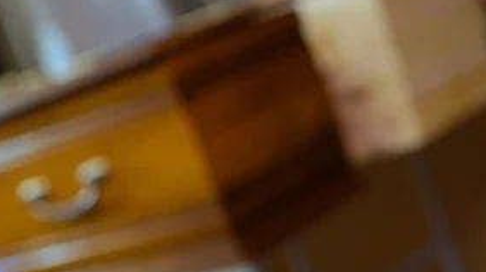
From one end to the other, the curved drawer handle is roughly 0.1 m.
